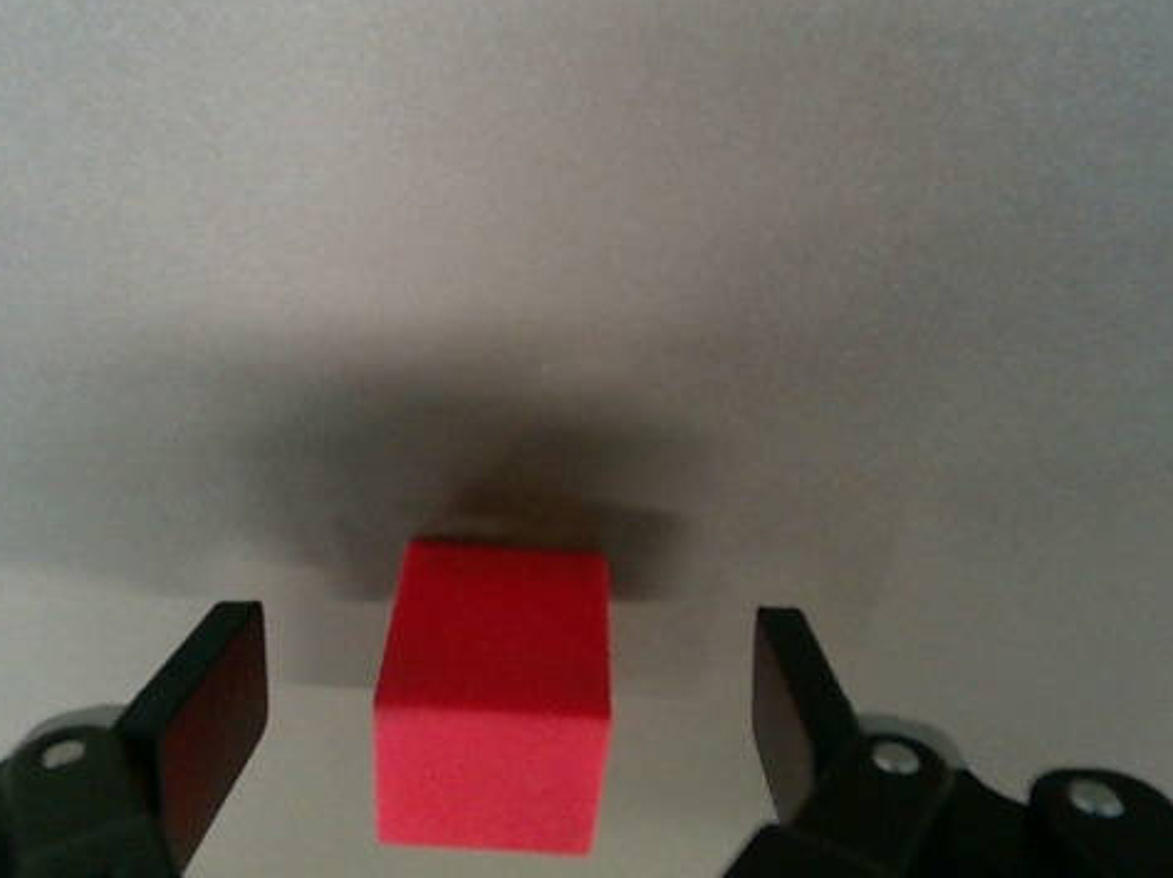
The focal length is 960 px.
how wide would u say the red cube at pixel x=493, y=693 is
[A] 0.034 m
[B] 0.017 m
[A] 0.034 m
